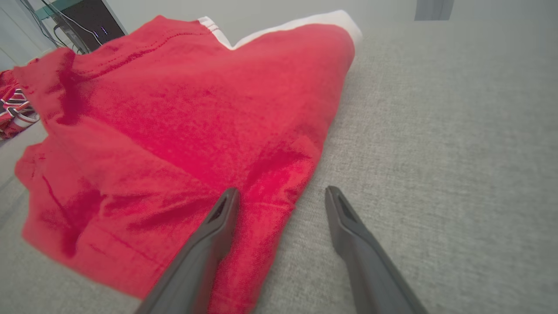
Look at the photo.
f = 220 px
Operator: 0.3 m: is the spot at x=92, y=90 farther than that from the camera?
A. No
B. Yes
Robot: A. No
Operator: What depth would a depth sensor at the camera report for the spot at x=305, y=251?
A. 0.056 m
B. 0.151 m
C. 0.092 m
Robot: C. 0.092 m
Operator: distance camera the spot at x=399, y=110
A. 0.273 m
B. 0.187 m
C. 0.128 m
D. 0.087 m
Robot: C. 0.128 m
Operator: Tell me how far into the scene the garment at pixel x=174, y=122 sits, measured from the camera.
A. 0.119 m
B. 0.060 m
C. 0.236 m
D. 0.468 m
Robot: A. 0.119 m
